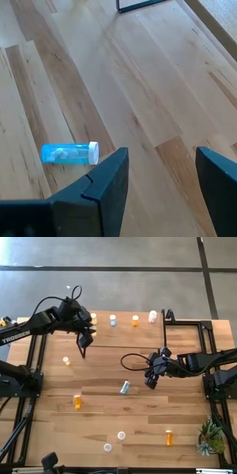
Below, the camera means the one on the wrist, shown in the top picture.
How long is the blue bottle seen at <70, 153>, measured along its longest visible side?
2.6 inches.
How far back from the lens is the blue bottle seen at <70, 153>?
9.7 inches.
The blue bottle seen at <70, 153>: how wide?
0.9 inches.
